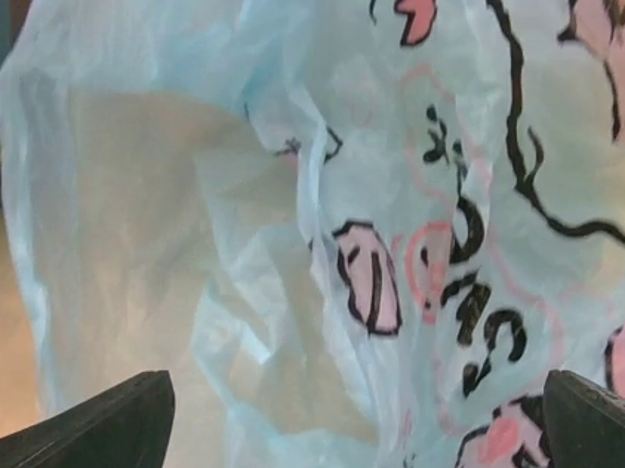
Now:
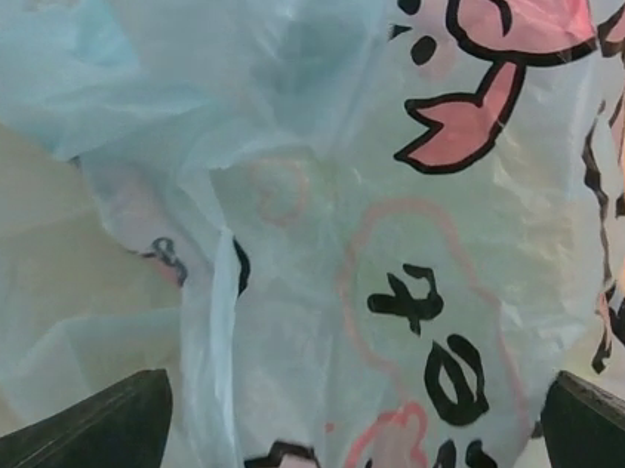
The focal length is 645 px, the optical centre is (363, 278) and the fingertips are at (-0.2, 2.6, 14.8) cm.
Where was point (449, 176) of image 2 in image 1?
[426, 41]
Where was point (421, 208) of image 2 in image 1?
[419, 70]
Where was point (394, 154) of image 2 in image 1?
[400, 43]
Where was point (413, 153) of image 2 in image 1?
[408, 37]
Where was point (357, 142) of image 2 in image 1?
[383, 46]
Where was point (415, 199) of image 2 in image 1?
[416, 66]
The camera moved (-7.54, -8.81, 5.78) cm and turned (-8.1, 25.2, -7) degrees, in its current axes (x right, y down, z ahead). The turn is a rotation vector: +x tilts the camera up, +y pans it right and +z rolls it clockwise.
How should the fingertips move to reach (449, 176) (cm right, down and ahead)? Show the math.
Same point in image 1: (426, 41)
Lens distortion: small
Without the rotation = (426, 41) rotated by (8.1, -25.2, 7) degrees = (167, -92)
Disparity in x = 167 - 449 = -282 px
Pixels from centre = 167 - 363 = -196 px
Depth = (focal length · move right - pixels from centre · move ahead) / disparity = (645 · (-7.54) - (-196) · 5.78) / (-282) = (-4863.3 - (-1132.88)) / (-282) = -3730.42 / (-282) = 13.2 cm
Right of the camera = (x - centre x) · depth / focal length = (449 - 363) · 13.2 / 645 = 1.8 cm
Down from the camera = (y - centre y) · depth / focal length = (176 - 278) · 13.2 / 645 = -2.1 cm
Offset = (right, down, depth) - fingertips = (1.8, -2.1, 13.2) - (-0.2, 2.6, 14.8) = (2.0, -4.7, -1.6) cm
Is that point where the fingertips would close? no
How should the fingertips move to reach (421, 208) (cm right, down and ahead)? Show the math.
Same point in image 1: (419, 70)
Lens distortion: small
Without the rotation = (419, 70) rotated by (8.1, -25.2, 7) degrees = (155, -61)
Disparity in y = -61 - 208 = -269 px
Pixels from centre = -61 - 278 = -339 px
Depth = (focal length · move down - pixels from centre · move ahead) / disparity = (645 · (-8.81) - (-339) · 5.78) / (-269) = (-5682.45 - (-1959.42)) / (-269) = -3723.03 / (-269) = 13.8 cm
Right of the camera = (x - centre x) · depth / focal length = (421 - 363) · 13.8 / 645 = 1.2 cm
Down from the camera = (y - centre y) · depth / focal length = (208 - 278) · 13.8 / 645 = -1.5 cm
Offset = (right, down, depth) - fingertips = (1.2, -1.5, 13.8) - (-0.2, 2.6, 14.8) = (1.4, -4.1, -1.0) cm
Is that point where the fingertips would close? no
